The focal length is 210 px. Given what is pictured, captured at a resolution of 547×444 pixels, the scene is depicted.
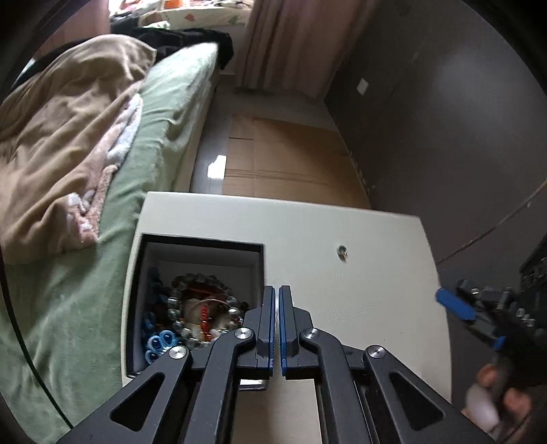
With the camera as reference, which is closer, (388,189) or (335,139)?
(388,189)

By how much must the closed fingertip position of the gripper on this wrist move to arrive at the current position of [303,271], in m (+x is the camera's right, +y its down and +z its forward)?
(0.031, 0.002, 0.097)

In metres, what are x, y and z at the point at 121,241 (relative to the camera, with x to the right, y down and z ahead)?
(-0.181, 0.005, 0.200)

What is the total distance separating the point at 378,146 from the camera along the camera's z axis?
0.852 metres

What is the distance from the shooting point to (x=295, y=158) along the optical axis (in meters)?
0.961

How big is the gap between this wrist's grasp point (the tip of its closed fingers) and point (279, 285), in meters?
0.085

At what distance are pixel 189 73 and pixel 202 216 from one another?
50.9 cm

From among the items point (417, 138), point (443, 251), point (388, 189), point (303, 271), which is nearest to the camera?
point (303, 271)

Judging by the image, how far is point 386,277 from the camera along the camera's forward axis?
248mm

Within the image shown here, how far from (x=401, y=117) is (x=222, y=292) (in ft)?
3.143

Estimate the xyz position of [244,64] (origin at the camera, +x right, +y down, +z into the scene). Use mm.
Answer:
(-193, -1090, 981)

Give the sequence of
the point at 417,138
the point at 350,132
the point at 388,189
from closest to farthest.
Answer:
the point at 417,138, the point at 388,189, the point at 350,132

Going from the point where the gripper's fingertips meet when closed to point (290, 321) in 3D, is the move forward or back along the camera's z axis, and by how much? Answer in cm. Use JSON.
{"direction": "back", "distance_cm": 4.0}

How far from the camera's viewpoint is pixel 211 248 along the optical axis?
0.538 feet

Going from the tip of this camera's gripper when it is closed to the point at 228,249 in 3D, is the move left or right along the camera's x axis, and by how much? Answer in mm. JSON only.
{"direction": "left", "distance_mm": 37}

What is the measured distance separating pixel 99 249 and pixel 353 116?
4.210 ft

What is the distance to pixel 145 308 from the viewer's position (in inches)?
5.68

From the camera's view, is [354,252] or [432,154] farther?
[432,154]

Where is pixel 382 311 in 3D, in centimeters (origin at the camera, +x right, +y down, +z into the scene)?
(13.2, 9.2, 22.5)

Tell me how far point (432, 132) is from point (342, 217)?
2.146 feet

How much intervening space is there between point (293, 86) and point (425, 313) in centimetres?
151.7

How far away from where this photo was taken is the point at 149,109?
310 millimetres

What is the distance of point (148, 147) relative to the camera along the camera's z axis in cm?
27.4

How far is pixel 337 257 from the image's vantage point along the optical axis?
9.67 inches

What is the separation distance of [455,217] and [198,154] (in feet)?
3.371

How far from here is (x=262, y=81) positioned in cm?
112.0

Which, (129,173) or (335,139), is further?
(335,139)
